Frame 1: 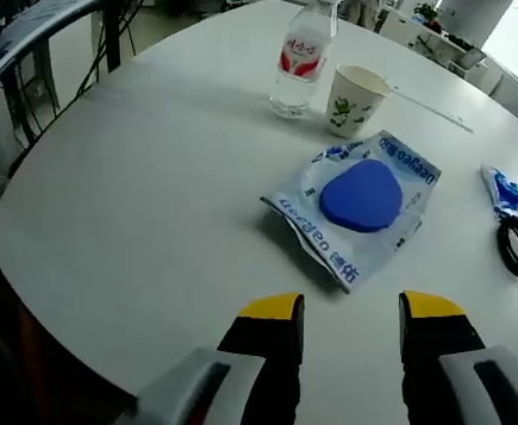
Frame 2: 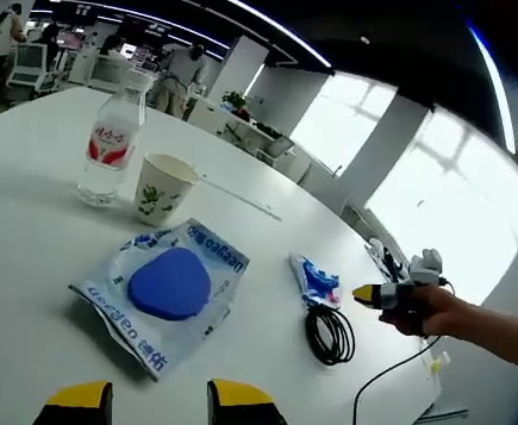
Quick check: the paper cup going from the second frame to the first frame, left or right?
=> Right.
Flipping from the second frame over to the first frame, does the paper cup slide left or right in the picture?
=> Right.
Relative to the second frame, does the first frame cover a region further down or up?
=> Down.
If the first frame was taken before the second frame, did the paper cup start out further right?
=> Yes.
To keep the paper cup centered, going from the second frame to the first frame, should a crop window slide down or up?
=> Up.
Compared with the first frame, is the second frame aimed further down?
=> No.
